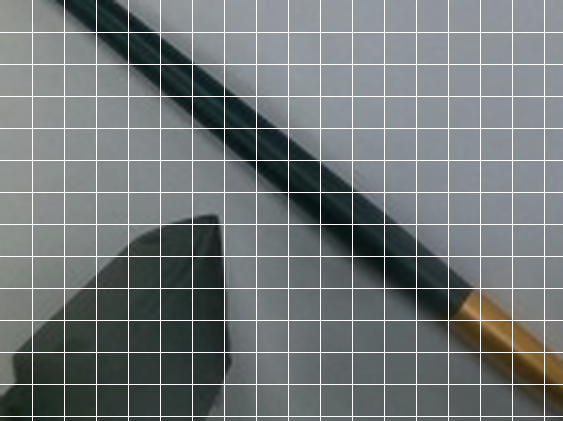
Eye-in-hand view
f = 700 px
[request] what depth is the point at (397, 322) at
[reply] ~11.6 cm
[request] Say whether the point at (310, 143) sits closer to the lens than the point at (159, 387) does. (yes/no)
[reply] no
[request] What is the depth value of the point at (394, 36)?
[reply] ~11.8 cm
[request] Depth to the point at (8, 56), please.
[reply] ~12.5 cm
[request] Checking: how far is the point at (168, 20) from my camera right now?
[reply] ~12.2 cm
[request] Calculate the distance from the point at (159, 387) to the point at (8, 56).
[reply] ~7.2 cm
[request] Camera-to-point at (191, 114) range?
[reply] ~11.9 cm
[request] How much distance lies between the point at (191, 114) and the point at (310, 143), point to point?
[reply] ~2.0 cm
